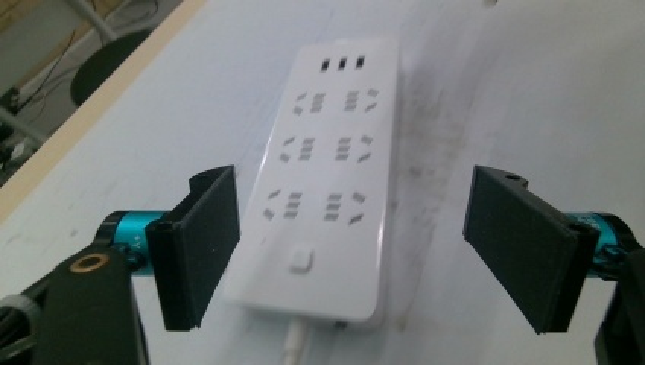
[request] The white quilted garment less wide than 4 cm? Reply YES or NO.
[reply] Not in the image
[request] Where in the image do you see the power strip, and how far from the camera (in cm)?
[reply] (327, 174), 20.7 cm
